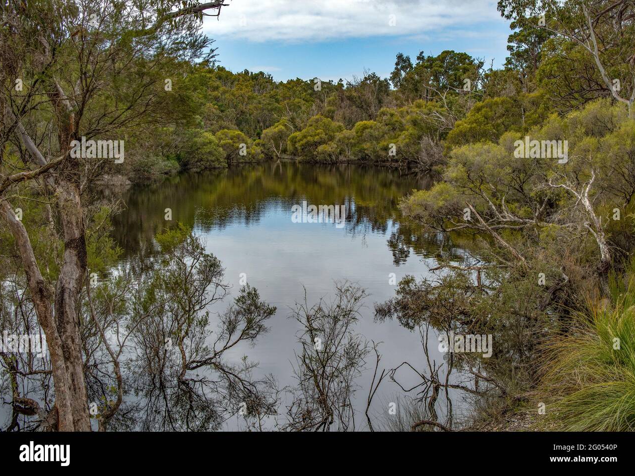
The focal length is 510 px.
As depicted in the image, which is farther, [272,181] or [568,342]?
[272,181]

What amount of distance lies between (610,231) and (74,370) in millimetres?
13707

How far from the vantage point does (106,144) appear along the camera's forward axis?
10.5 m

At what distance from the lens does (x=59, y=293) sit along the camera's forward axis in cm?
922

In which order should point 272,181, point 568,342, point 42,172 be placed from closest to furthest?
point 42,172 → point 568,342 → point 272,181

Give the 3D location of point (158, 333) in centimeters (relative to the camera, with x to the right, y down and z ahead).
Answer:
(-456, 273, 1473)

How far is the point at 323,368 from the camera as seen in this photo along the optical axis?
12.0m

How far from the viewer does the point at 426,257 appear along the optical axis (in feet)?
82.4

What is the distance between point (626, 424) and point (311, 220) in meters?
32.5

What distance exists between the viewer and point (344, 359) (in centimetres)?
1487

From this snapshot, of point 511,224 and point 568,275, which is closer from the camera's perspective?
point 568,275

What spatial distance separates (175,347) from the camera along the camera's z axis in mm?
16569

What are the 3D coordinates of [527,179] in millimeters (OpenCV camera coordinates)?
(8944, -2497, 21909)

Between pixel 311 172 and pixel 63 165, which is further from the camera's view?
pixel 311 172

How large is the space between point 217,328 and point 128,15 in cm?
1157

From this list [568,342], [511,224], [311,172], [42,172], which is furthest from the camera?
[311,172]

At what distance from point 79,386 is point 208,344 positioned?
776 centimetres

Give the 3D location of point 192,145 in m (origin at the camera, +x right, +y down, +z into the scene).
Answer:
(-15.35, -11.45, 63.40)

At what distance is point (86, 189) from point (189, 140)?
53776mm

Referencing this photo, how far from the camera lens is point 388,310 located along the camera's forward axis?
62.1ft

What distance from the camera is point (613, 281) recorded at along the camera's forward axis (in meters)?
11.4

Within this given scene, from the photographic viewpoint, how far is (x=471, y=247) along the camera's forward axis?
25.9 meters

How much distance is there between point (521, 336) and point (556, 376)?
18.2ft
